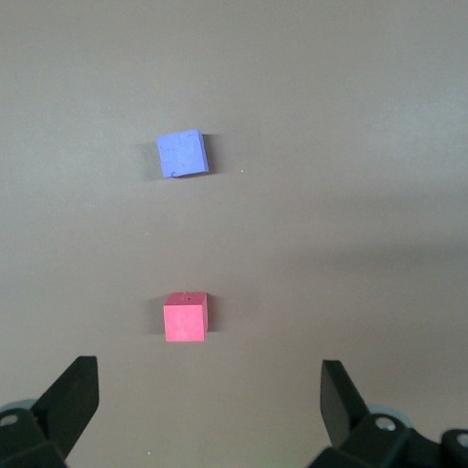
Q: Assuming the fingertips can cover 0.19 m in a straight line, is the red-pink cube located at column 184, row 307 close enough for them to reach? Return a boolean.
A: False
Q: Does the purple-blue cube located at column 182, row 150 lie within 0.3 m of the gripper's fingertips in a direct line? Return a boolean.
A: False
